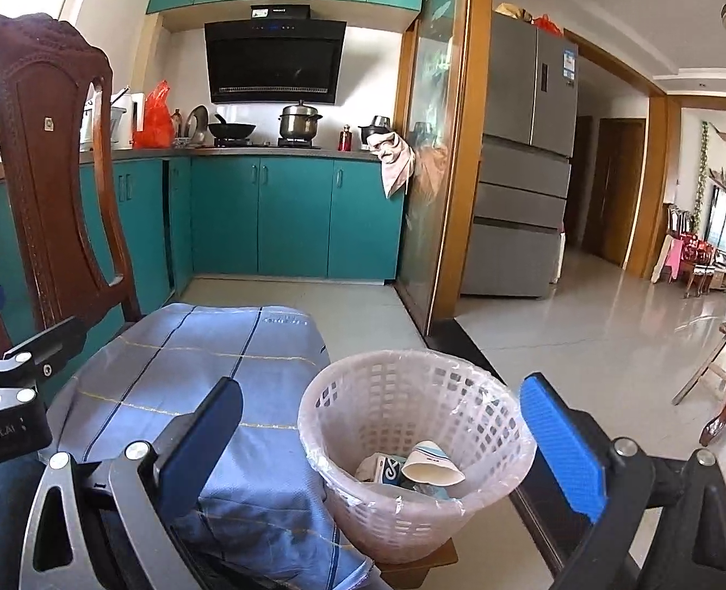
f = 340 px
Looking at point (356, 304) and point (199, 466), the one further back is point (356, 304).
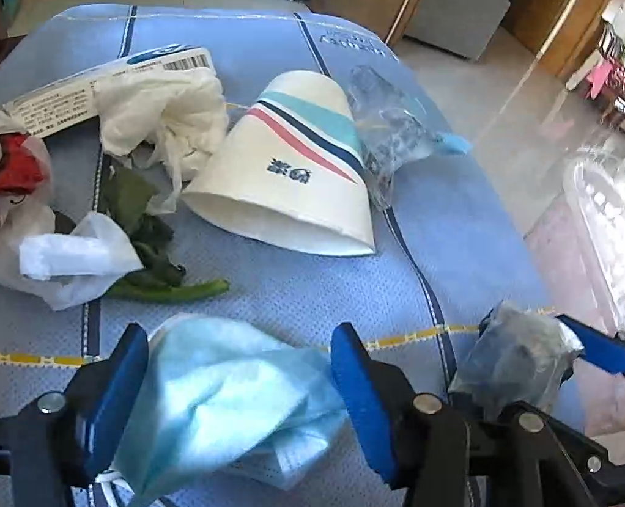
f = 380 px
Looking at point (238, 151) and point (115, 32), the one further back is point (115, 32).
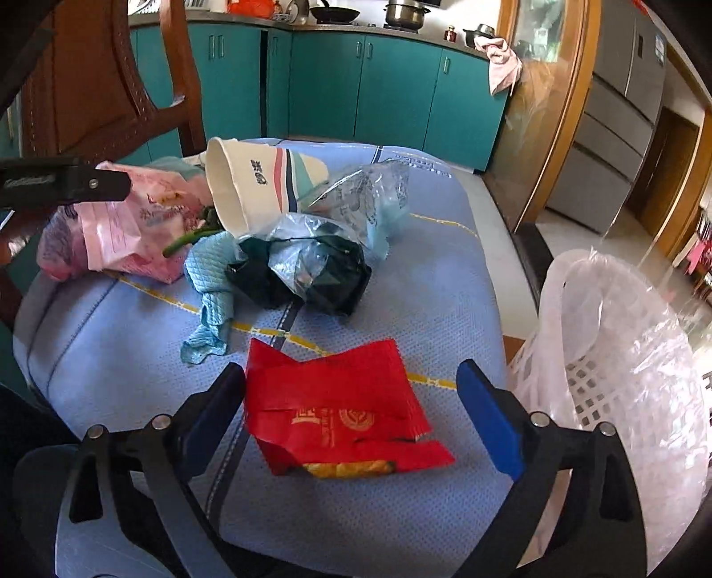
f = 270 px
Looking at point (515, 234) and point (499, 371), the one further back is point (515, 234).
